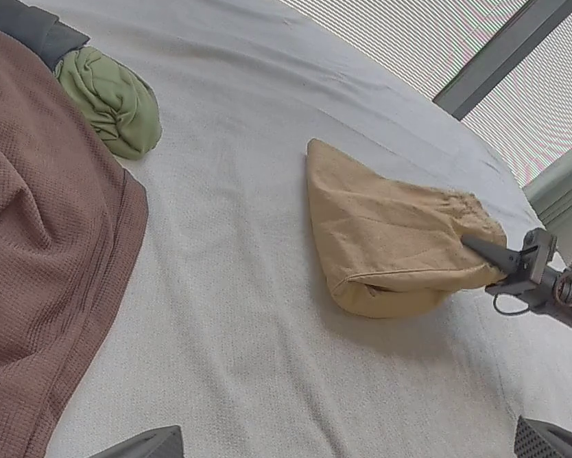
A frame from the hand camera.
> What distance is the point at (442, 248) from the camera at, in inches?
15.7 in
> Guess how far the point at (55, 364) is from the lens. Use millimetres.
182 mm
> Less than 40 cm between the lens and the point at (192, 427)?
yep
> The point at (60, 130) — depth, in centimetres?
26.6 cm
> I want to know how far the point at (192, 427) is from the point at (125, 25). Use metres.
0.502 m
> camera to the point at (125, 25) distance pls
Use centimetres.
45.0 cm
